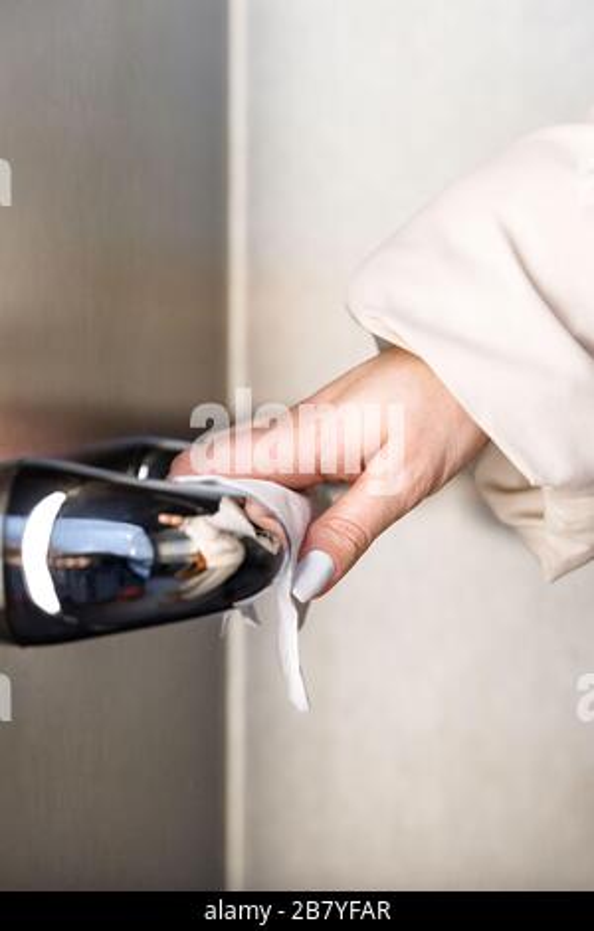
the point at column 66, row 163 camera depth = 0.852m
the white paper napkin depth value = 0.735m
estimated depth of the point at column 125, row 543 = 0.637m
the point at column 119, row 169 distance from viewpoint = 0.943m
